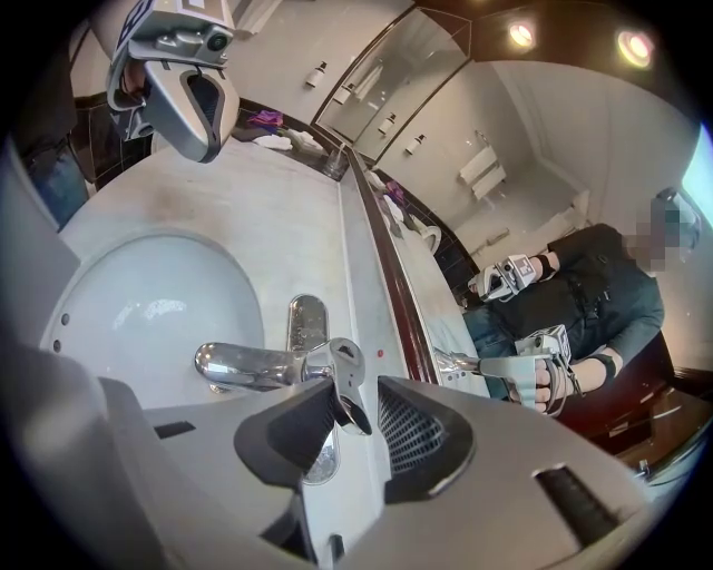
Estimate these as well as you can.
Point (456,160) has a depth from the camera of 106.2cm.
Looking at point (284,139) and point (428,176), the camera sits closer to point (284,139).
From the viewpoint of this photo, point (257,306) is 23.1cm away.
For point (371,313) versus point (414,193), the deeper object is point (414,193).
